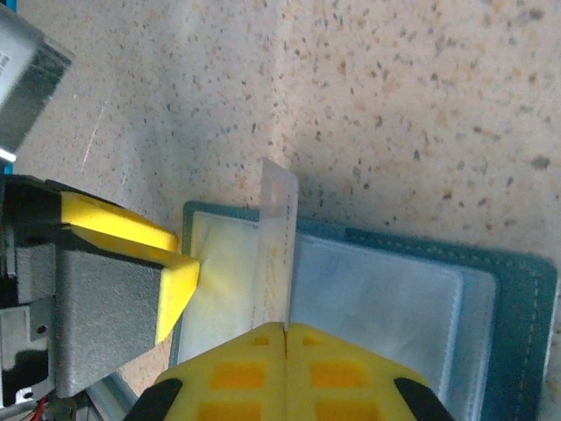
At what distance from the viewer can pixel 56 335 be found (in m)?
0.120

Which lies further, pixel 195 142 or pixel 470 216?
pixel 195 142

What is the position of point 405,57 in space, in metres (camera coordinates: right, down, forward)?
(0.038, -0.049, 0.106)

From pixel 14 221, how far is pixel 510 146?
186 millimetres

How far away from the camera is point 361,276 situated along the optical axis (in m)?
0.116

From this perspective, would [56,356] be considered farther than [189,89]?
No

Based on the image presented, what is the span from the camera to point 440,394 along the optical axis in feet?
0.321

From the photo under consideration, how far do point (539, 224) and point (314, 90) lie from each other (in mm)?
84

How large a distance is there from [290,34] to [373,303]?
0.107 metres

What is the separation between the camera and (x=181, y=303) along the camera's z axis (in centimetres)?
15.2

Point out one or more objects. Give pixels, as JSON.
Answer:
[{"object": "silver-grey credit card", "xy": [276, 250]}]

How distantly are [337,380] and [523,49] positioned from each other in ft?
0.303

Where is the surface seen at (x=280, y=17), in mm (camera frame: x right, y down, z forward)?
(-1, -80, 139)

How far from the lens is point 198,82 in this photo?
0.177m

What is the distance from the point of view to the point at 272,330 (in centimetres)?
8.4

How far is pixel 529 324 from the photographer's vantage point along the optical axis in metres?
0.085

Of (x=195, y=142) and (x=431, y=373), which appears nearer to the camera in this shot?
(x=431, y=373)

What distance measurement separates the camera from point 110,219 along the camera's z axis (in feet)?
0.558
